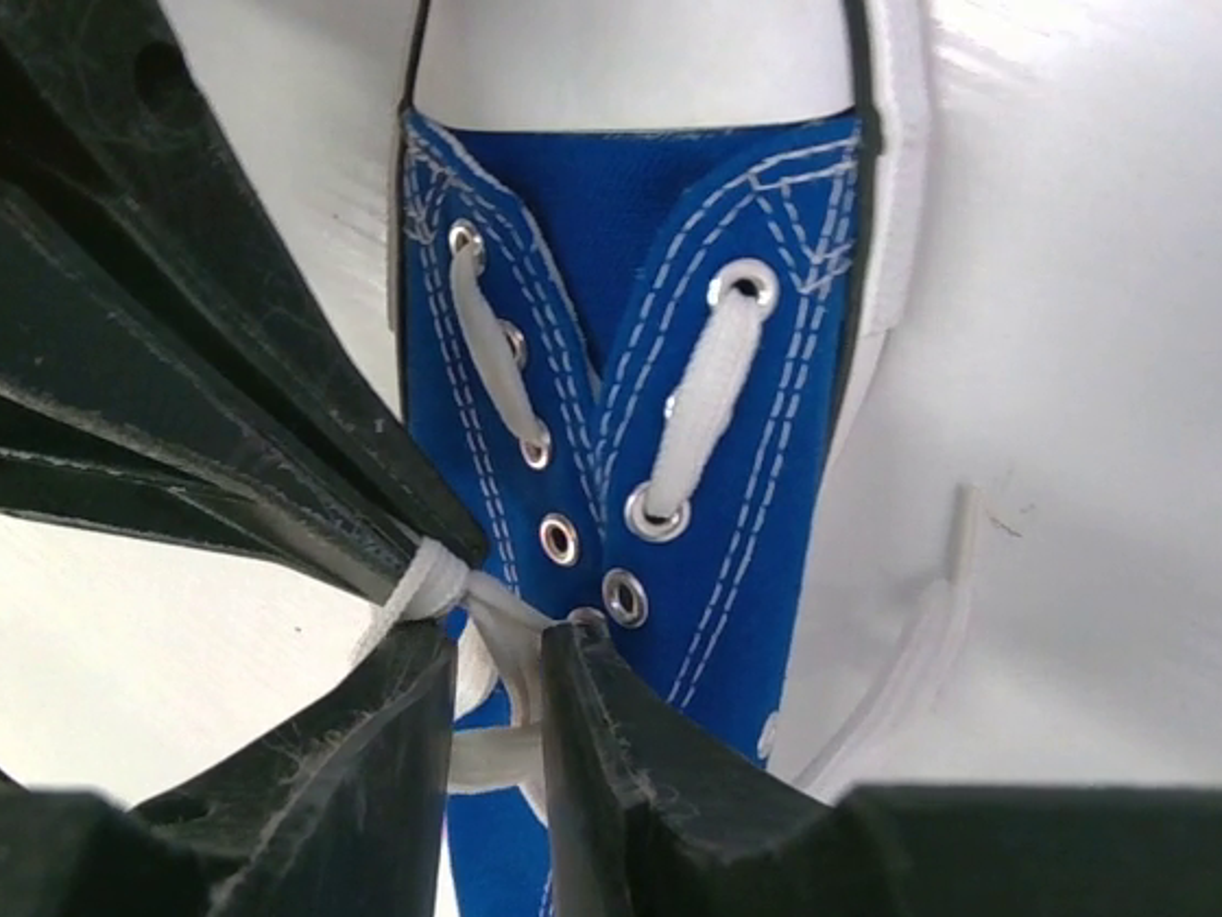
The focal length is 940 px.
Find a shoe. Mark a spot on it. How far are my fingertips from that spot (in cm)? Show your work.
Where the fingertips would meet: pixel (494, 636), depth ≈ 14.9 cm
Shoe: pixel (668, 151), depth ≈ 13.0 cm
Forward = object depth - fingertip depth = 13.0 - 14.9 = -1.9 cm
Right of the fingertips ≈ 2.4 cm
Down from the fingertips ≈ -6.9 cm
Total distance = √(forward² + right² + down²) = √((-1.9)² + 2.4² + (-6.9)²) = 7.5 cm
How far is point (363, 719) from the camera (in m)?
0.10
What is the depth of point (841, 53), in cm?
12.3
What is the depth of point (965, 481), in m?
0.17
